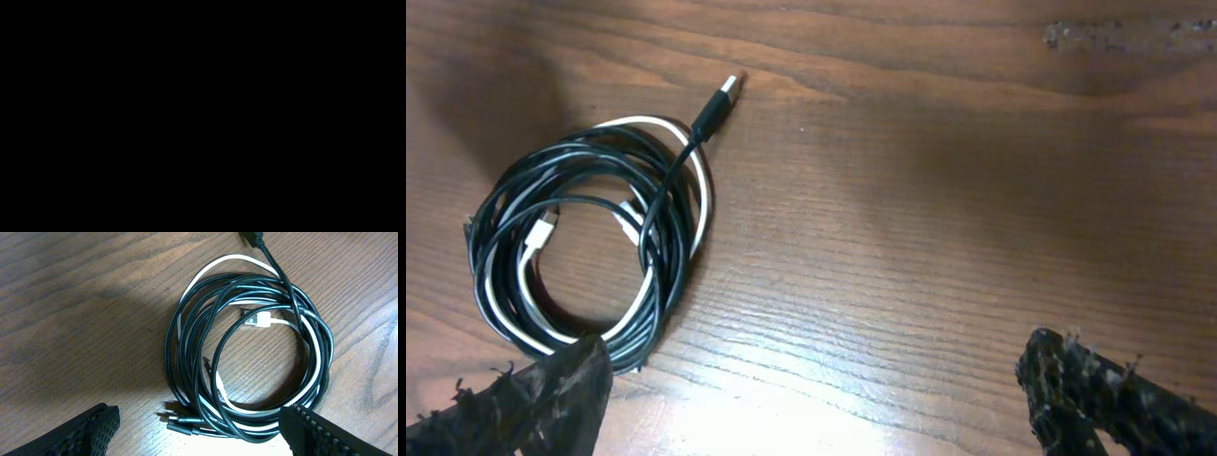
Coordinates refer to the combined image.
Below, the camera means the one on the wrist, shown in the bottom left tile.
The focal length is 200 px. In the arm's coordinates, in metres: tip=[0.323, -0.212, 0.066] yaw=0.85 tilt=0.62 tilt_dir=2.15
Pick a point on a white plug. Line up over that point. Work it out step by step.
White plug: pixel (260, 320)
Going straight down, the gripper lands at: (182, 397)
Offset right in the image: about 0.069 m
Offset up in the image: about 0.069 m
Image right, in the arm's axes = (cos(yaw), sin(yaw)) = (cos(0.85), sin(0.85)) = (0.660, 0.751)
Image up, in the arm's axes = (-sin(yaw), cos(yaw)) = (-0.751, 0.660)
Move = offset right * image right + offset up * image up = 0.069 * (0.660, 0.751) + 0.069 * (-0.751, 0.660) = (-0.006, 0.097) m
New position = tip + move = (0.323, -0.212) + (-0.006, 0.097) = (0.317, -0.115) m
Length of the move = sqrt((-0.006)^2 + 0.097^2) = 0.097 m
Lined up before moving (within 0.02 m)? 0.097 >= 0.02, so no
